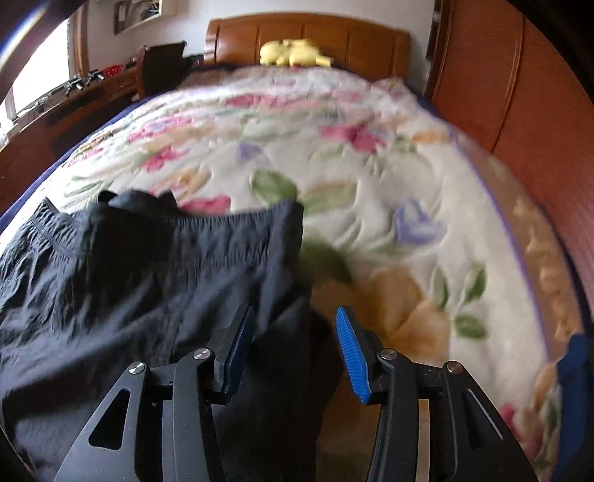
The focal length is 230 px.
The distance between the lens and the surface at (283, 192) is 11.5 in.
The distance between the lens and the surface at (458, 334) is 6.7 in.
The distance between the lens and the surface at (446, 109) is 31.8 in.
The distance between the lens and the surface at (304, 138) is 15.8 in.
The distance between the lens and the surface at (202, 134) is 17.0 in.
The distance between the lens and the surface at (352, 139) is 16.3 in.
